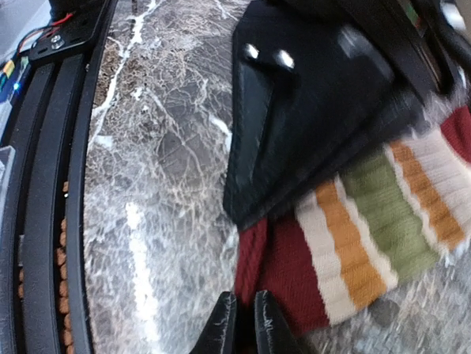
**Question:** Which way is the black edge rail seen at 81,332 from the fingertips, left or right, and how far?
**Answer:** 7.3cm left

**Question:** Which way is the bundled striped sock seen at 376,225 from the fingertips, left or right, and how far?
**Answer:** 6.2cm right

